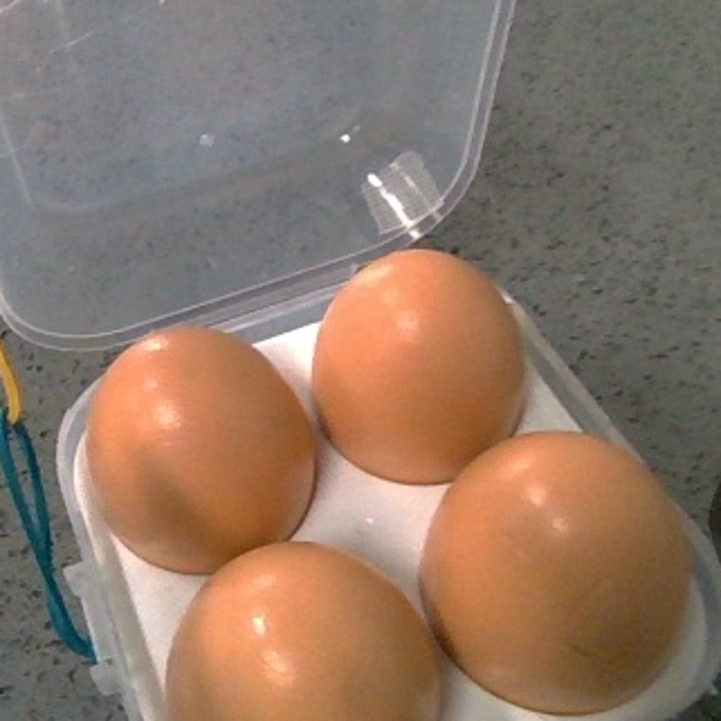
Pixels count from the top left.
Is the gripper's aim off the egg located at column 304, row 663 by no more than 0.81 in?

No.

